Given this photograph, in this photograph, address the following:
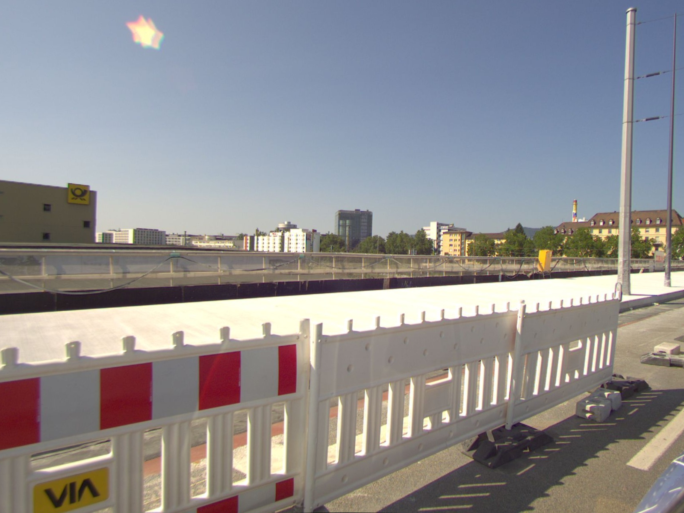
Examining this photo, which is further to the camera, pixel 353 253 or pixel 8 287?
pixel 353 253

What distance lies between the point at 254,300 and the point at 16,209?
83220 millimetres

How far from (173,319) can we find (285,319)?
1.92 metres

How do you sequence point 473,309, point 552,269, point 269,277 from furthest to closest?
point 552,269 → point 269,277 → point 473,309

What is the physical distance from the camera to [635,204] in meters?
14.6

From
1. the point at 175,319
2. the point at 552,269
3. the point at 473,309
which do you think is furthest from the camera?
the point at 552,269

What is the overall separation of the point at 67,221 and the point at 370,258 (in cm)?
8249

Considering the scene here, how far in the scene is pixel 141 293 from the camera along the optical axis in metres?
9.49

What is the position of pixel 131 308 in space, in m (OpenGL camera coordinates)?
(-4.10, -0.99, -8.34)

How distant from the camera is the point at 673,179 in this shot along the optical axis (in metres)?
19.0

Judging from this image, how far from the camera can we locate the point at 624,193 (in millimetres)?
14666

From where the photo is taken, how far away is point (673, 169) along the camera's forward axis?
19.1 m

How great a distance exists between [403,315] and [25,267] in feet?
24.0

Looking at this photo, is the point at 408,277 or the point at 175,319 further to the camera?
the point at 408,277

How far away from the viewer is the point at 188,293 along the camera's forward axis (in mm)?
10152

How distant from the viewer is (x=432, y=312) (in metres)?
9.08

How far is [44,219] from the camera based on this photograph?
75862 millimetres

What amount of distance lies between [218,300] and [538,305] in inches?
309

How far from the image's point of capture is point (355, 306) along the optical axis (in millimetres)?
9571

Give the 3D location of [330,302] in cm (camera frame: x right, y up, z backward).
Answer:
(-26, -105, -1011)

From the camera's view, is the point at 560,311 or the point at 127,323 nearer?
the point at 127,323

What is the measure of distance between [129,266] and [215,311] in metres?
2.41

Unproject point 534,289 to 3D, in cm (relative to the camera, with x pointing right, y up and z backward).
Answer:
(682, -113, -1499)
